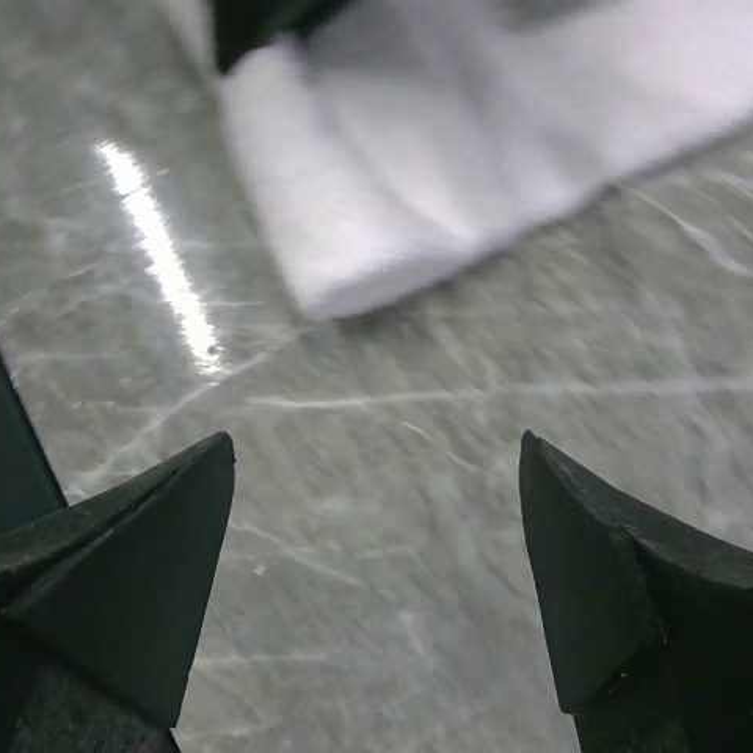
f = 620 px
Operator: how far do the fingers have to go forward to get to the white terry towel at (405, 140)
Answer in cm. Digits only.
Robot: 21.0
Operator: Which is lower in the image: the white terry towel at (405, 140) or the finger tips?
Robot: the finger tips
